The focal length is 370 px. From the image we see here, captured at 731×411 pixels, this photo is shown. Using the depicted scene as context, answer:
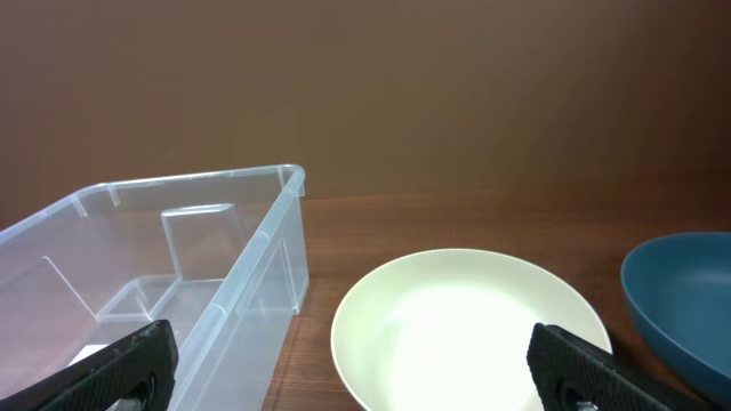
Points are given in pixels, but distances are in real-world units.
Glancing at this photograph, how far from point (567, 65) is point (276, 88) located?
0.42 metres

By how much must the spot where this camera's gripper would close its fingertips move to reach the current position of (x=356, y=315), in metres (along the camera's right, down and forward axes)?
(-0.004, 0.063, 0.231)

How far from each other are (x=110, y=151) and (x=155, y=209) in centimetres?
32.9

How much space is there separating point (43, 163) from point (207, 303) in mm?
538

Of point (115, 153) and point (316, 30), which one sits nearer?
point (316, 30)

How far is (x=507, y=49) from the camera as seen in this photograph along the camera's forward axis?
510 millimetres

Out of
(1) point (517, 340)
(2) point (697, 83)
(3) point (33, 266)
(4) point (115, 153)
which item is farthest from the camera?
(4) point (115, 153)

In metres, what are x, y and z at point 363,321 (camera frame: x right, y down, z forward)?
(0.001, 0.104, 0.328)

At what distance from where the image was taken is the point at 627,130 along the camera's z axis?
1.772 ft

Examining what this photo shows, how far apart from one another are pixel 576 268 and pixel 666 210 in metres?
0.19

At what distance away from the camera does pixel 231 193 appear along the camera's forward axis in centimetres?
41.4

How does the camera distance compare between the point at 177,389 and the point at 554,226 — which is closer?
the point at 177,389

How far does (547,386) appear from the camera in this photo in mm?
87

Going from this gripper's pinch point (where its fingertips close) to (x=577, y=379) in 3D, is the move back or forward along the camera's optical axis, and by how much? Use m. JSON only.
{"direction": "back", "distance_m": 0.018}

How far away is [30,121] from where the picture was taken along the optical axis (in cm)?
65.1

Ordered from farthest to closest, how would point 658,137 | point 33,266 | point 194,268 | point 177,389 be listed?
point 658,137 > point 194,268 > point 33,266 > point 177,389

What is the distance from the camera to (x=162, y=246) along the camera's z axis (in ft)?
1.47

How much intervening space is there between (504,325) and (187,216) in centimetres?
35.8

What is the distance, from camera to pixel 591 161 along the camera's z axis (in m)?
0.57

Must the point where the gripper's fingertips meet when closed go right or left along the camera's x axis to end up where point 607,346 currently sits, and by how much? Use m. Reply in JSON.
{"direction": "right", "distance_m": 0.165}

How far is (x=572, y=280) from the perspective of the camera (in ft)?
1.24

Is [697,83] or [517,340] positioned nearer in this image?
[517,340]

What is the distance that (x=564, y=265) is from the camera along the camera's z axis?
0.40 meters

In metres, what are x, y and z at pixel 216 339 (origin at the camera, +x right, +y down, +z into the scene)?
(-0.077, 0.071, 0.195)

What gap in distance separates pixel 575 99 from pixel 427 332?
16.20 inches

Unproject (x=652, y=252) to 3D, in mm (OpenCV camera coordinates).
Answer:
(262, 44, 331)

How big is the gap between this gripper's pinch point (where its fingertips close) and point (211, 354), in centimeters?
13.0
